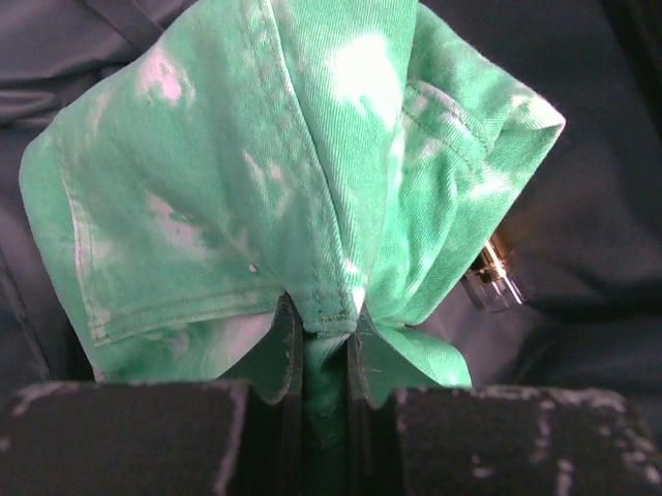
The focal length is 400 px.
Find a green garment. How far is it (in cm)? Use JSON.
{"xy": [248, 176], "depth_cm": 11.2}
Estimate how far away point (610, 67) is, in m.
0.186
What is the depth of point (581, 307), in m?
0.253
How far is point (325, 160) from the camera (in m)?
0.103
